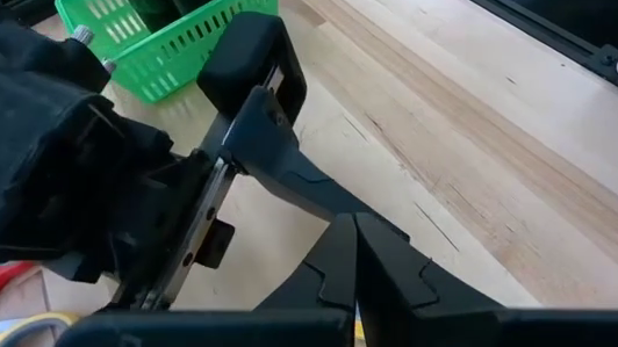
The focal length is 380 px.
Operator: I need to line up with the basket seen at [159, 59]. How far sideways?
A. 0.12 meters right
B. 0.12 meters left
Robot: B. 0.12 meters left
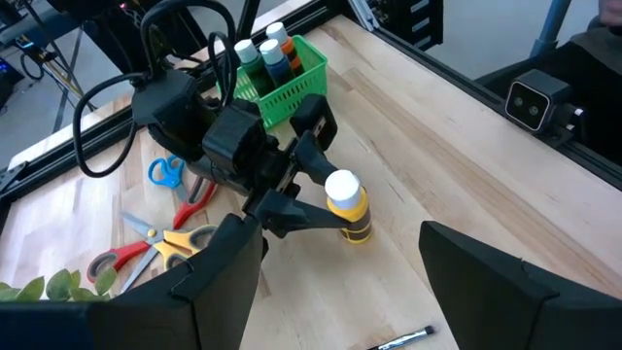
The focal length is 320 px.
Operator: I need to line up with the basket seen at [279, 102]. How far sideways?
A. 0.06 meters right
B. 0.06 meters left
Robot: B. 0.06 meters left
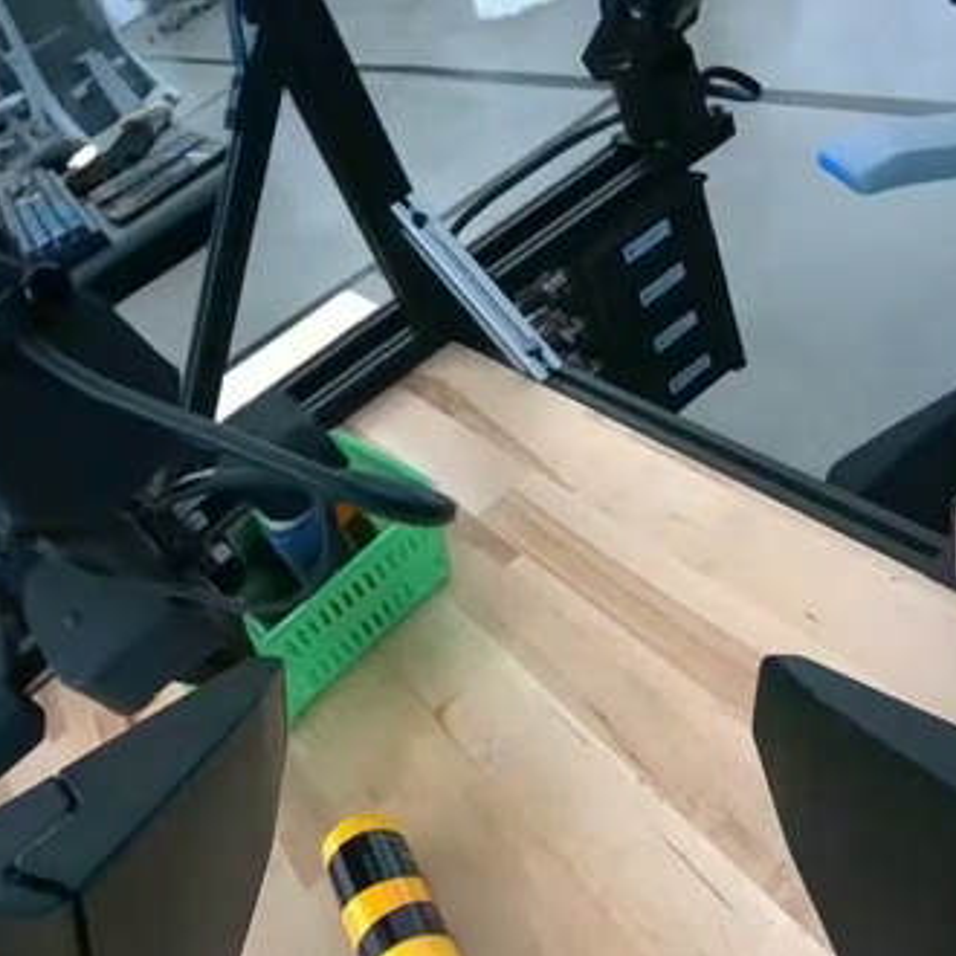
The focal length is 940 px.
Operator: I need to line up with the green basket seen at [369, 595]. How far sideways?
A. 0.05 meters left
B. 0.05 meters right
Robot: A. 0.05 meters left
